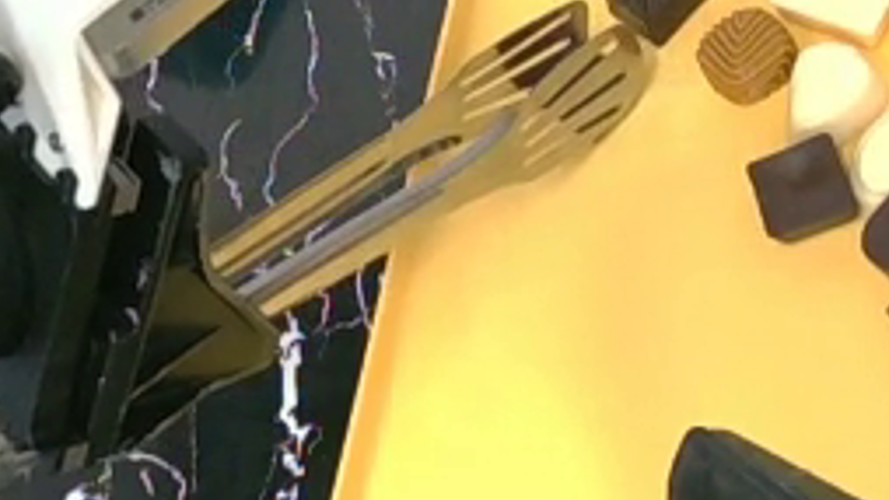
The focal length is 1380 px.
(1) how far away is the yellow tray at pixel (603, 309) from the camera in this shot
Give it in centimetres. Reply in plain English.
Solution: 45.5 centimeters, roughly.
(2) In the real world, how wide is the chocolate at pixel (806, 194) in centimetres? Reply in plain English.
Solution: Probably around 2.7 centimeters.
